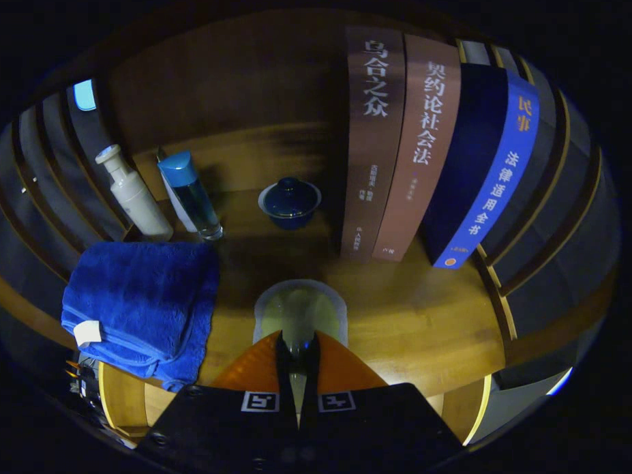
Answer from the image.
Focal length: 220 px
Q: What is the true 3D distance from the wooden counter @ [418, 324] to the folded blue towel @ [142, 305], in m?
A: 0.261 meters.
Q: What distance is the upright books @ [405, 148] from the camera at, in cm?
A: 13.9 centimeters.
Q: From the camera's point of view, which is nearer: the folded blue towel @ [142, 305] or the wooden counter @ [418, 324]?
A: The folded blue towel.
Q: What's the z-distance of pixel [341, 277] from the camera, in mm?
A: 235 millimeters.
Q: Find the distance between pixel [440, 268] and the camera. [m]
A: 0.239 meters.
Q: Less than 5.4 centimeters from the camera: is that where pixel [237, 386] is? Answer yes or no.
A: No.
